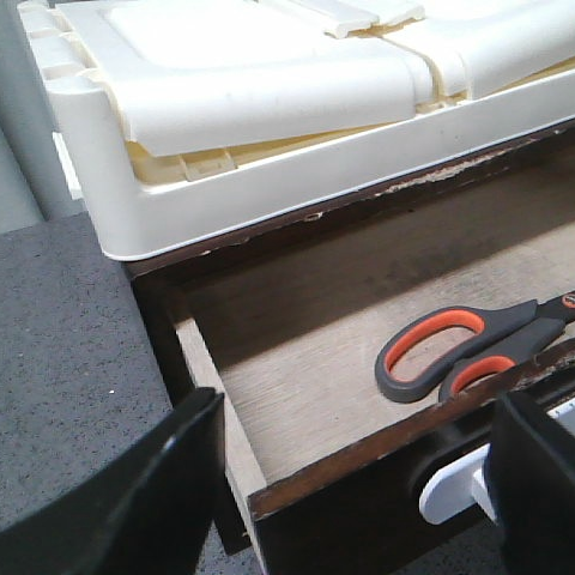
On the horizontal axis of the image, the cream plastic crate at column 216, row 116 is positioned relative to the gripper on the left.
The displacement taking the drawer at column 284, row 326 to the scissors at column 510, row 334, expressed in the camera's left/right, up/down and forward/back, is 12.2 cm to the right, 0.2 cm down and 2.2 cm back.
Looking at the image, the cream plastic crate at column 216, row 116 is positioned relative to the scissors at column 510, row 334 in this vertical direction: up.
